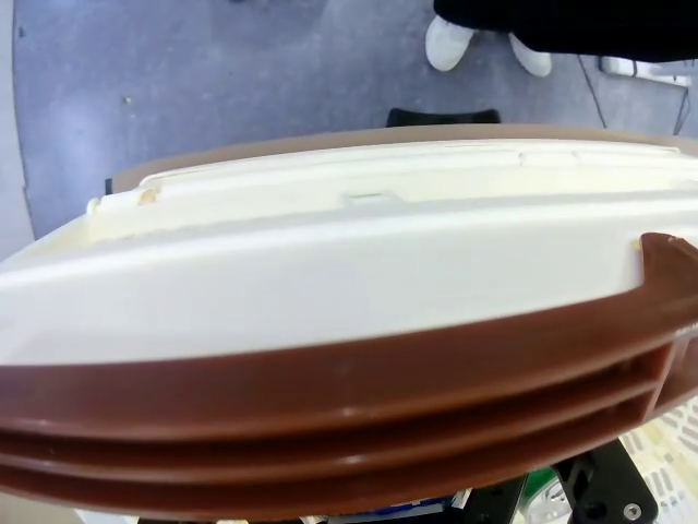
Which sits closer to the camera, the surface at (471, 100) or the surface at (280, 20), in this frame? Answer in a sentence.
Of the surface at (471, 100) and the surface at (280, 20), the camera is closer to the surface at (280, 20).
What is the depth value of the surface at (189, 121)? Answer in a sentence.
The surface at (189, 121) lies at roughly 39.5 inches from the camera.
Quick one: the surface at (592, 103) nearer the lens than the surface at (104, 19)? Write 1 for yes and 0 for no.
0
Find out if the surface at (402, 105) is farther than 90 inches from the camera
Write 1 for yes and 0 for no.
0
Estimate the real-world distance between the surface at (402, 105) and the surface at (280, 20). Answer in a sentence.
The actual distance between the surface at (402, 105) and the surface at (280, 20) is close to 17.3 inches.
